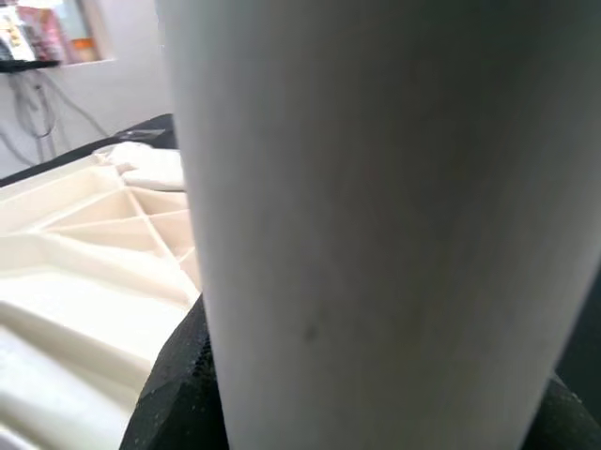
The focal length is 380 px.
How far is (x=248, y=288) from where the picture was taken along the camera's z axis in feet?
0.203

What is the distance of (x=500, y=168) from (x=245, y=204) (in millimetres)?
37

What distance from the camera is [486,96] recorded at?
51mm

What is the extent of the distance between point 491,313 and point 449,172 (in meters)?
0.022

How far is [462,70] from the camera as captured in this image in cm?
5.0

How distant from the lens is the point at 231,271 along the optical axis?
0.063m

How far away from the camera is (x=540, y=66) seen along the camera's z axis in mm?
50

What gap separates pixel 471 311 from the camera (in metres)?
0.056

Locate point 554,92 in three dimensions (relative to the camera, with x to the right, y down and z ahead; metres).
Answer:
(0.034, -0.017, 0.051)

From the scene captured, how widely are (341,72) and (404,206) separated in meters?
0.021

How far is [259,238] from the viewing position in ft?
0.192

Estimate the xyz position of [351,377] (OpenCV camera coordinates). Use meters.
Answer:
(0.008, 0.025, 0.061)

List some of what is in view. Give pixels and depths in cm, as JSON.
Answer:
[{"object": "leg", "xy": [376, 216], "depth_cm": 5.5}]

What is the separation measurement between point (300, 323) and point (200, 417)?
0.022 m

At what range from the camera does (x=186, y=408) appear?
5.9cm
